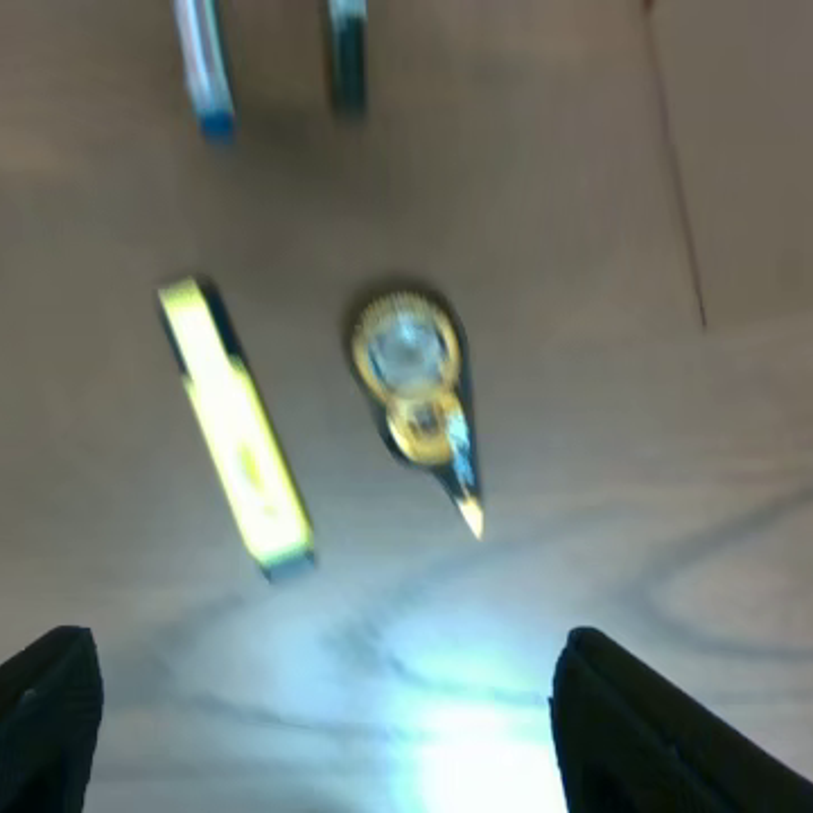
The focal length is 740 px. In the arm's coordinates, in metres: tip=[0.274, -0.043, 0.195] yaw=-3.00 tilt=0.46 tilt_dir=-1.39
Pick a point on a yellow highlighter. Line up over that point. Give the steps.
Yellow highlighter: pixel (272, 518)
Where the gripper would land: (327, 493)
Offset right in the image ≈ -0.021 m
Offset up in the image ≈ -0.008 m
Image right, in the arm's axes = (cos(yaw), sin(yaw)) = (cos(-3.00), sin(-3.00)) = (-0.990, -0.141)
Image up, in the arm's axes = (-sin(yaw), cos(yaw)) = (0.141, -0.990)
Move = offset right * image right + offset up * image up = -0.021 * (-0.990, -0.141) + (-0.008) * (0.141, -0.990) = (0.020, 0.011) m
Target = tip + move = (0.274, -0.043) + (0.020, 0.011) = (0.294, -0.032) m
Distance to move = sqrt(0.020^2 + 0.011^2) = 0.023 m
Lined up before the move (within 0.02 m)? 0.023 >= 0.02, so no
